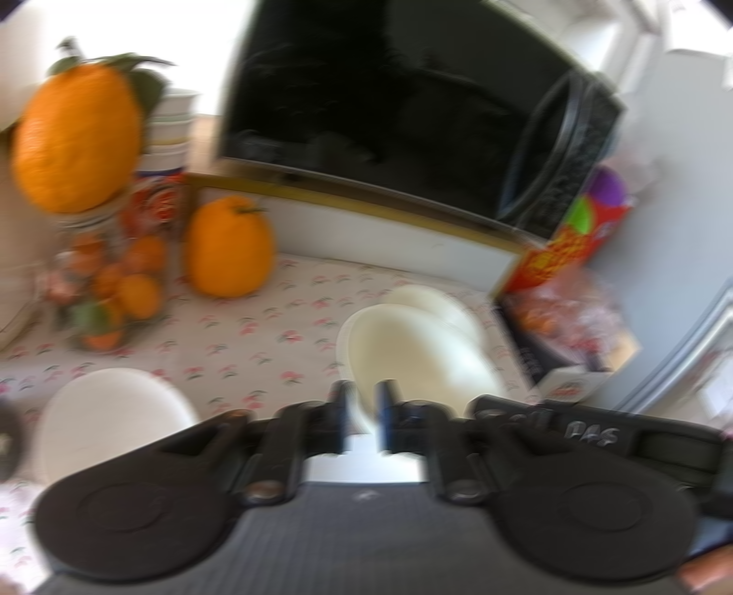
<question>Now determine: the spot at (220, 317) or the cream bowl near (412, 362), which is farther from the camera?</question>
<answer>spot at (220, 317)</answer>
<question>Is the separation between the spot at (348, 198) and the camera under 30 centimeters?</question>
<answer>no</answer>
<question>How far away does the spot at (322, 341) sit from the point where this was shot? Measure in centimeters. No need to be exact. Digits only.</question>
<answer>32</answer>
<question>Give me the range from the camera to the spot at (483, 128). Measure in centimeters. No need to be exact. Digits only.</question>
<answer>32</answer>
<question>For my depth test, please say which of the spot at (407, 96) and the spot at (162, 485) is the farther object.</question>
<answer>spot at (407, 96)</answer>
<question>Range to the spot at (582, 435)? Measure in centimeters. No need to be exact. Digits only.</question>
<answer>10</answer>
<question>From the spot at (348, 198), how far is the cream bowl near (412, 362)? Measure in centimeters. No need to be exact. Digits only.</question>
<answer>26</answer>
